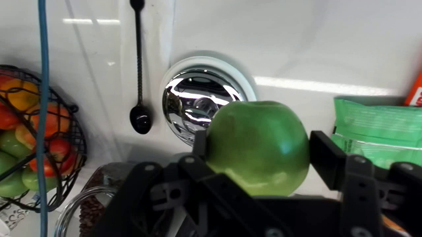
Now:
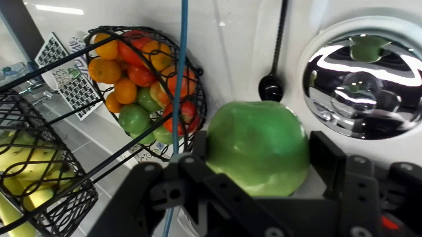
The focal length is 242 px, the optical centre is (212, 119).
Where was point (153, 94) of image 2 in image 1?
[19, 136]
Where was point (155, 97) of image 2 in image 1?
[22, 139]
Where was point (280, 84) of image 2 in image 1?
[148, 113]
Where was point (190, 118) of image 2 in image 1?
[63, 156]
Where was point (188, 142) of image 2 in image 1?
[63, 183]
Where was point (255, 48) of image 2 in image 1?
[123, 83]
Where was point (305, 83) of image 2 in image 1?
[165, 110]
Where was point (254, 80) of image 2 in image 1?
[126, 112]
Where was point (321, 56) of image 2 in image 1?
[171, 86]
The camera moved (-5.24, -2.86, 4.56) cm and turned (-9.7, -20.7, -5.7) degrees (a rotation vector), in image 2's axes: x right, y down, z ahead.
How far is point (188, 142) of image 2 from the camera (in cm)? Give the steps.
In image 1: (63, 183)
Lens distortion: small
With the camera's turn undone = (63, 183) rotated by (9.7, 20.7, 5.7) degrees = (165, 126)
Parallax in x = 165 - 188 = -23 px
Pixels from centre = 165 - 212 = -47 px
Depth = (focal length · move right - pixels from centre · move ahead) / parallax = (242 · (-5.24) - (-47) · 4.56) / (-23) = (-1268.08 - (-214.32)) / (-23) = -1053.76 / (-23) = 45.8 cm
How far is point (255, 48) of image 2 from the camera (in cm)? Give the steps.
In image 1: (123, 83)
Lens distortion: small
With the camera's turn undone = (123, 83) rotated by (9.7, 20.7, 5.7) degrees = (218, 39)
Parallax in x = 218 - 255 = -37 px
Pixels from centre = 218 - 212 = 6 px
Depth = (focal length · move right - pixels from centre · move ahead) / parallax = (242 · (-5.24) - 6 · 4.56) / (-37) = (-1268.08 - 27.36) / (-37) = -1295.44 / (-37) = 35.0 cm
